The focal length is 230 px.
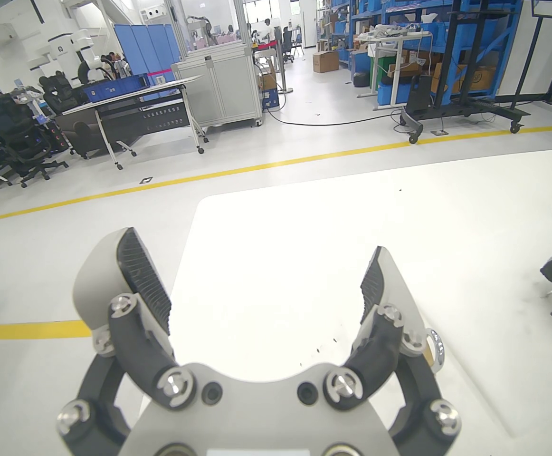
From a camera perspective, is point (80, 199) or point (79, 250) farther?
point (80, 199)

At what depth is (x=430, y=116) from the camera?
2.198 meters

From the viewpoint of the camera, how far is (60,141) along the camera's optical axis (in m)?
3.124

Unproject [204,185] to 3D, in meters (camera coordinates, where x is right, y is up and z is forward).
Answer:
(-0.632, 0.378, 1.993)

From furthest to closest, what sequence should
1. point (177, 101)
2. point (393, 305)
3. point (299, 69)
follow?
point (299, 69), point (177, 101), point (393, 305)

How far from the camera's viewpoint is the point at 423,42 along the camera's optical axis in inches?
98.58

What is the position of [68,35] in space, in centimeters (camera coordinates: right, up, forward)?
(-257.7, 240.2, 248.8)

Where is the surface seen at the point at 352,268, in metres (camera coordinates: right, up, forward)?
(0.111, -0.058, 0.330)

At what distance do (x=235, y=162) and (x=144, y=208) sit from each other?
0.975 meters

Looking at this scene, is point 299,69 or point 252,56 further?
point 299,69

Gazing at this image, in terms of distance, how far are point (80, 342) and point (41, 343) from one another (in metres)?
0.250

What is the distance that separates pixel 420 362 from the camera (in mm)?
78

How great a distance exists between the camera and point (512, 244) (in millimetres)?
322

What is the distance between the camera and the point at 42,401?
807mm

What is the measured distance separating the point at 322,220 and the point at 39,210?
2.913 m

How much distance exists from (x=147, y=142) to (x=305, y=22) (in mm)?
5347

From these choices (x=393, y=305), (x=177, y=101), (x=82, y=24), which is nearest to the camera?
(x=393, y=305)

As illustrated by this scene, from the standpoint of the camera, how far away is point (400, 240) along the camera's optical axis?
35.7 centimetres

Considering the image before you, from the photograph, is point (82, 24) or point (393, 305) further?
point (82, 24)

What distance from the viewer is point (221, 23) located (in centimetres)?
285.2

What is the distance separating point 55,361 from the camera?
0.932 m

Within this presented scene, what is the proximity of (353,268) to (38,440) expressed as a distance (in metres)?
1.356

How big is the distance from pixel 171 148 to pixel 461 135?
309.9cm
